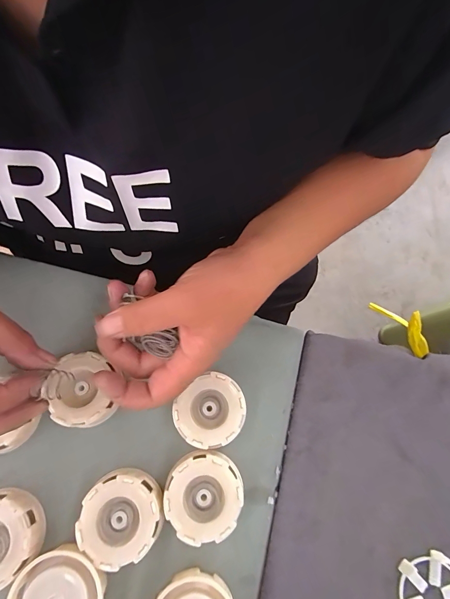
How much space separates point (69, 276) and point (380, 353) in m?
0.32

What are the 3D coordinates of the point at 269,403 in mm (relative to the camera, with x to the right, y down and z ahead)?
(40, 95, 284)

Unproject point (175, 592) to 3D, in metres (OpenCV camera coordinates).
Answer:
(-0.036, 0.214, 0.227)

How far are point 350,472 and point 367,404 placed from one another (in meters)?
0.06

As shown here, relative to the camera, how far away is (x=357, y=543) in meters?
0.25

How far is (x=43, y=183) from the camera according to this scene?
22.2 centimetres

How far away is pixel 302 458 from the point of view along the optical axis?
0.27 m

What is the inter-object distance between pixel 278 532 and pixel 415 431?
0.15 meters

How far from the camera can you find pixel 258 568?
0.24 m

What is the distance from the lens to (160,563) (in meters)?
0.24

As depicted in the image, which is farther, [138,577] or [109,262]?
[109,262]

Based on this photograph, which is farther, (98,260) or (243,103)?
(98,260)

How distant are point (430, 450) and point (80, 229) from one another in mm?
348

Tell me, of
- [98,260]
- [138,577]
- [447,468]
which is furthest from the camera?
[98,260]

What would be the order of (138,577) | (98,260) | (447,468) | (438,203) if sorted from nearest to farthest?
(138,577) < (447,468) < (98,260) < (438,203)

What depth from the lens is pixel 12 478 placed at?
0.26 meters

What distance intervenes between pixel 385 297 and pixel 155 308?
1.04 metres

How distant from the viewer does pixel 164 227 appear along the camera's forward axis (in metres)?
0.25

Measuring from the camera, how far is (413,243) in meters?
1.10

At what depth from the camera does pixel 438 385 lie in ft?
0.94

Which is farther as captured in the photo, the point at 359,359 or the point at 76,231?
the point at 359,359

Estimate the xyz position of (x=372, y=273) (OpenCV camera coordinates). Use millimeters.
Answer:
(505, -88, 1068)

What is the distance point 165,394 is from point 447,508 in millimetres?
251
